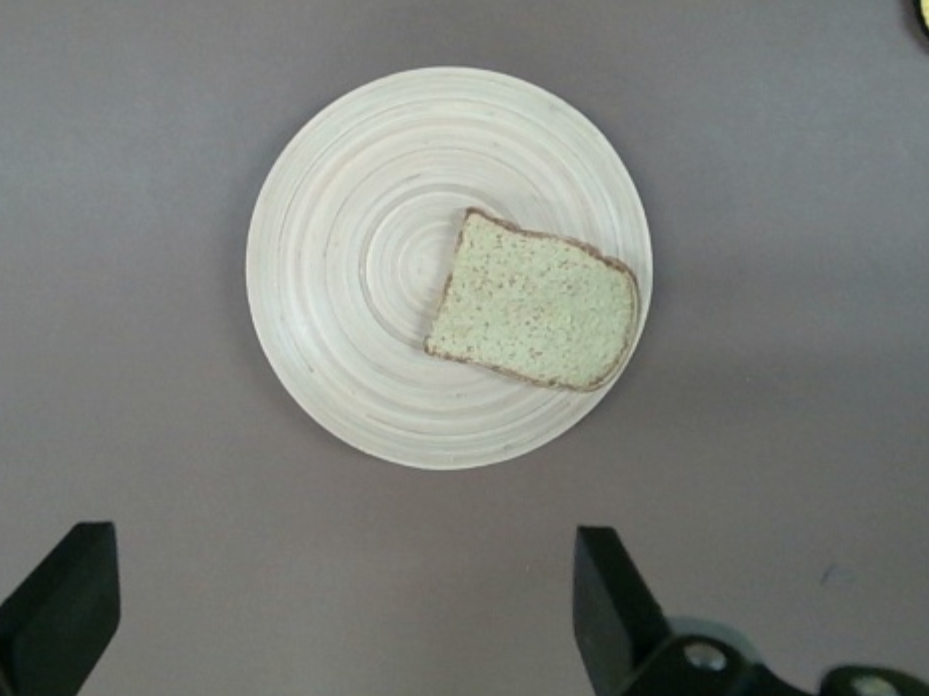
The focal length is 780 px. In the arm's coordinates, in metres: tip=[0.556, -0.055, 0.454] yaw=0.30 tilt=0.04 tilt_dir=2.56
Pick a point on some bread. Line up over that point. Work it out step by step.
Bread: at (529, 303)
Spot straight below the gripper: (399, 326)
Gap right in the picture ≈ 0.099 m
Gap up in the picture ≈ 0.021 m
Picture right, in the arm's axes = (cos(yaw), sin(yaw)) = (cos(0.30), sin(0.30)) = (0.955, 0.296)
Picture up, in the arm's axes = (-sin(yaw), cos(yaw)) = (-0.296, 0.955)
Move = gap right × picture right + gap up × picture up = 0.099 × (0.955, 0.296) + 0.021 × (-0.296, 0.955) = (0.088, 0.049) m
New position = tip + move = (0.556, -0.055) + (0.088, 0.049) = (0.644, -0.006) m
Distance to move = √(0.088² + 0.049²) = 0.101 m
Lined up to begin with (within 0.02 m)? 0.101 ≥ 0.02, so no
